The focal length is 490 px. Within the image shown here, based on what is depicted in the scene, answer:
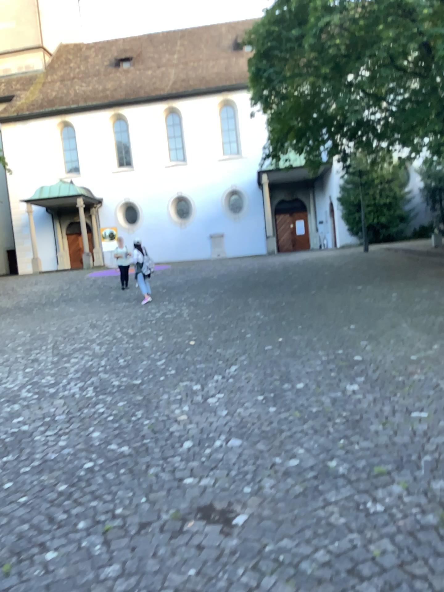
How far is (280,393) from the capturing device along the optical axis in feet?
14.7

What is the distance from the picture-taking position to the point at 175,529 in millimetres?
2531

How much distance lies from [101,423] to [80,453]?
1.85ft

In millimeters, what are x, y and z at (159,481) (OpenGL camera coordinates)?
(-389, -1212, -3092)

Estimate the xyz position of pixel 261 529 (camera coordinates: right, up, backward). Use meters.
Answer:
(0.20, -1.21, -2.45)

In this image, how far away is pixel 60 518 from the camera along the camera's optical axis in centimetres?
275

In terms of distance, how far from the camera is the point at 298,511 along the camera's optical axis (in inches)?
102

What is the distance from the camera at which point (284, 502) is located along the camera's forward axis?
2.69 m

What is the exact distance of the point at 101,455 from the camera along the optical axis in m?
3.56

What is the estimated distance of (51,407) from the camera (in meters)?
4.70

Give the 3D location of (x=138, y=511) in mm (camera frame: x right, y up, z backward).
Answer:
(-463, -1247, -2750)

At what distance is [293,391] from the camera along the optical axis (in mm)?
4500

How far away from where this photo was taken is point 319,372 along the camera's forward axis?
4.94 m

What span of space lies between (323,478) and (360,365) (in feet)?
7.46

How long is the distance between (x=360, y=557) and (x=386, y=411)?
1.78m
